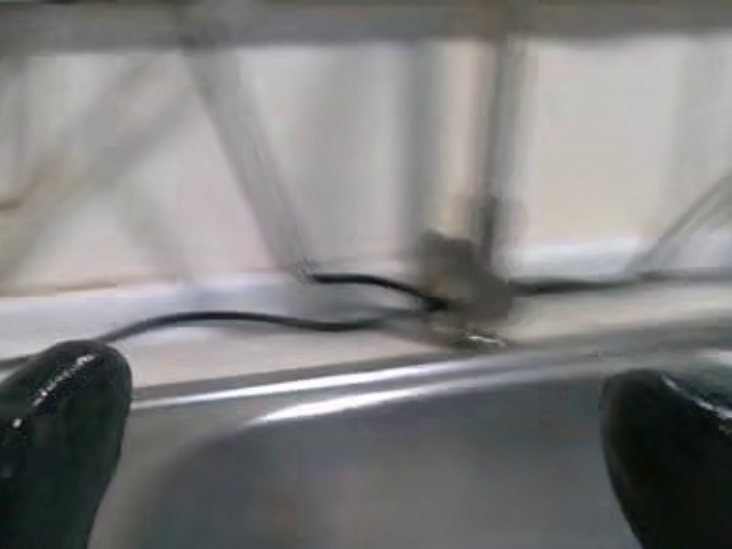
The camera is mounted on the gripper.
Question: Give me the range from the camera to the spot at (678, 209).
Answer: 0.597 m or so.

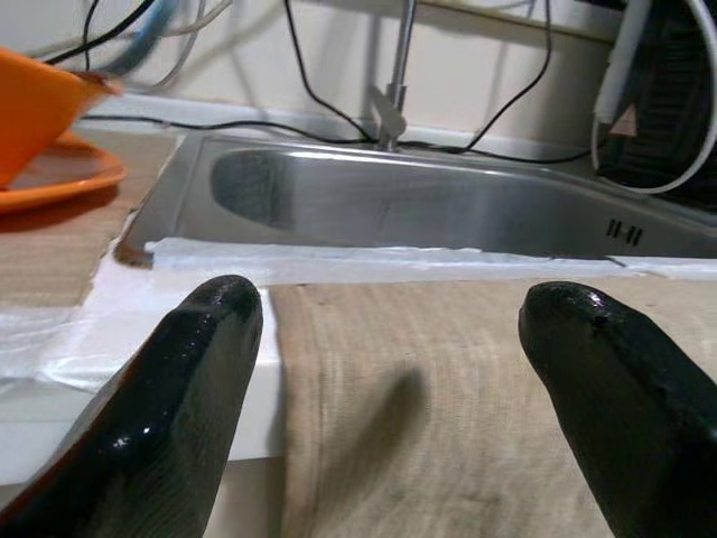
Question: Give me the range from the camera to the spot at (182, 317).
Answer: 0.076 m or so.

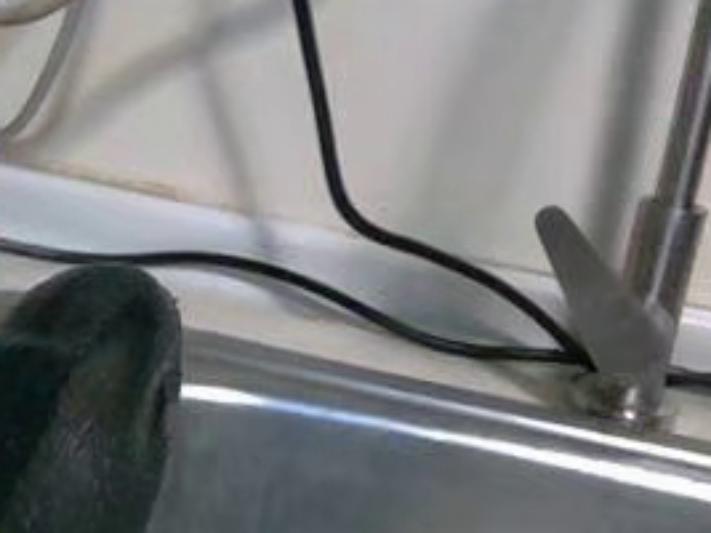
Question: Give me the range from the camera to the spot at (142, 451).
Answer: 0.090 m or so.

